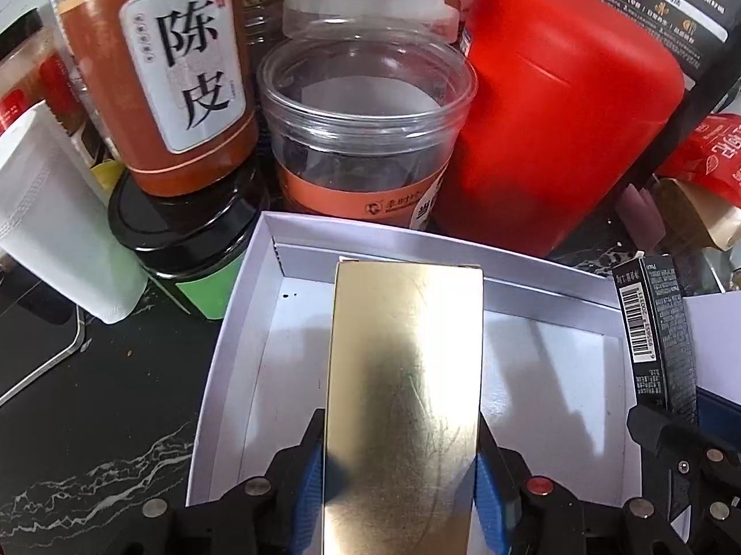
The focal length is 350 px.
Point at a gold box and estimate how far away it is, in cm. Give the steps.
Location: (407, 325)
Opposite edges: (326, 418), (476, 428)
Span in pixels = sqrt((476 - 326)^2 + (428 - 418)^2) = 150 px
True span: about 4.1 cm
Distance = focal length * true span / span in pixels = 350 * 4.1 / 150 = 9.6 cm
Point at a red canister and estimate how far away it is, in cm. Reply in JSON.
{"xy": [580, 89], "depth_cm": 9.1}
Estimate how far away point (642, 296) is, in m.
0.11
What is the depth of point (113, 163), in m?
0.15
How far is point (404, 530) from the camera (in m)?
0.09
